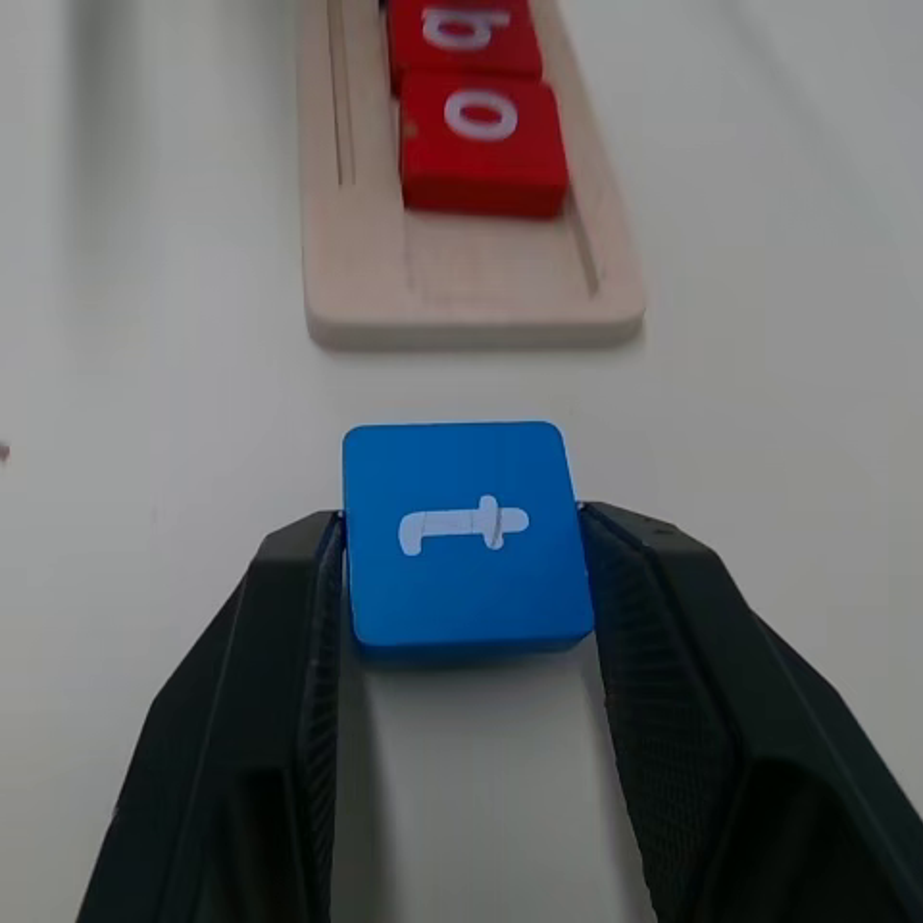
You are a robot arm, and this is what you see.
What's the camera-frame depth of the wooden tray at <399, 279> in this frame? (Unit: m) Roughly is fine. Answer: approx. 0.14 m
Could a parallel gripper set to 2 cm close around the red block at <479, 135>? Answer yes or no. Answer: no
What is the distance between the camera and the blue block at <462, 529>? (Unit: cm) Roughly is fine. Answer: approx. 10 cm
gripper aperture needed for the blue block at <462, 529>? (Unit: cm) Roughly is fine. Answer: approx. 3 cm
